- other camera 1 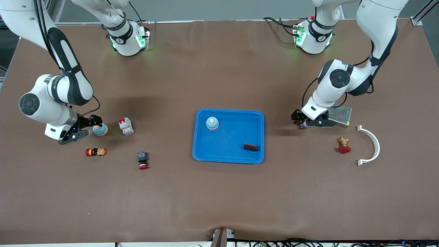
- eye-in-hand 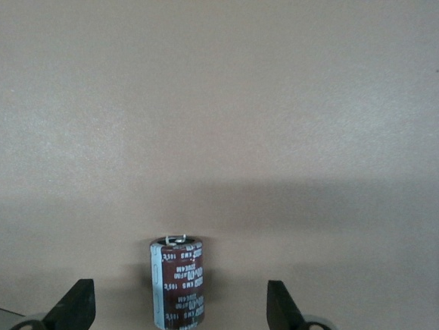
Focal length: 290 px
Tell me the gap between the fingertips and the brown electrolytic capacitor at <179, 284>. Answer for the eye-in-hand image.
12 mm
